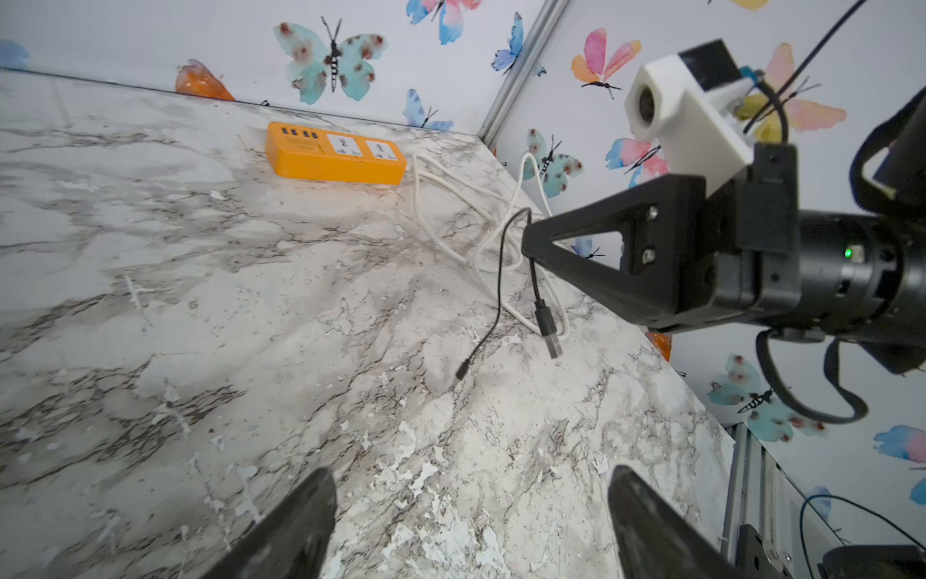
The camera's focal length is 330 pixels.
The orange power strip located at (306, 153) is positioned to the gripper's left.
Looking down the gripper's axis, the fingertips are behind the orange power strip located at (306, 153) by 317 millimeters.
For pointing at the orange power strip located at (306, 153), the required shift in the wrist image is up.
